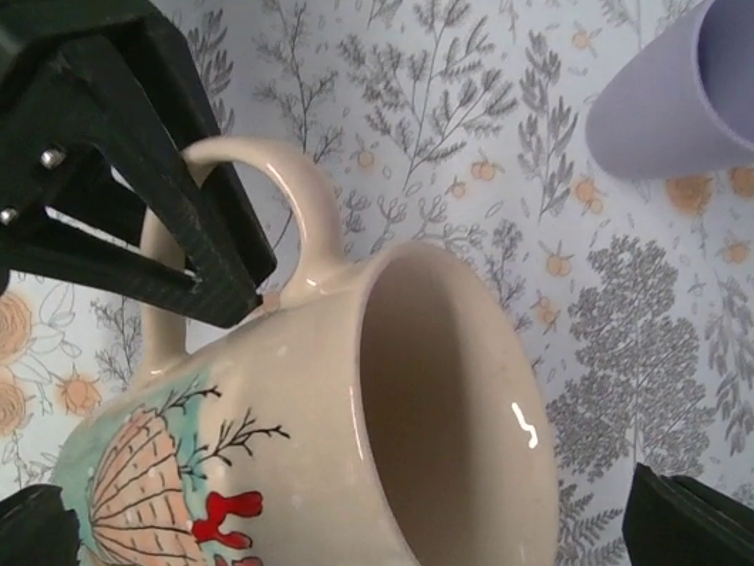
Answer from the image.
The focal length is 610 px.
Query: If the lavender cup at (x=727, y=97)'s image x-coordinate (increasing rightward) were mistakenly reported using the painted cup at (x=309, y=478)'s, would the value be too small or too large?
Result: Too small.
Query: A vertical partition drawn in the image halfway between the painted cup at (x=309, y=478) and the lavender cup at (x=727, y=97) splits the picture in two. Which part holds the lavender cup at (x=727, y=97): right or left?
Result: Right.
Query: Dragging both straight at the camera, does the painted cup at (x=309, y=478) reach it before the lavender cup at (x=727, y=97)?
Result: Yes.
